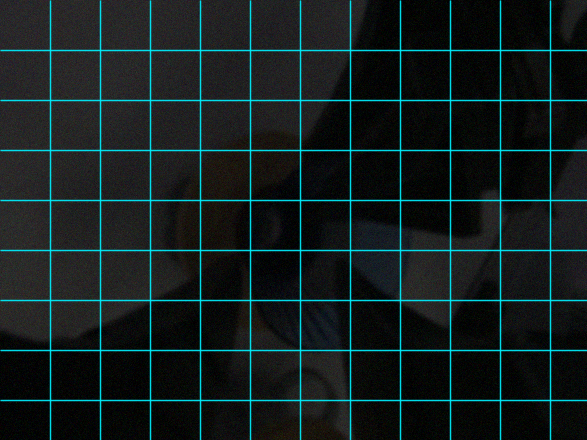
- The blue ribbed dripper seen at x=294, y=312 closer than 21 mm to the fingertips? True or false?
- False
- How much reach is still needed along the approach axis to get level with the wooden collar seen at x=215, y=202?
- ~48 mm
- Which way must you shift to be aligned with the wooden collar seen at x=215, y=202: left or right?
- Left
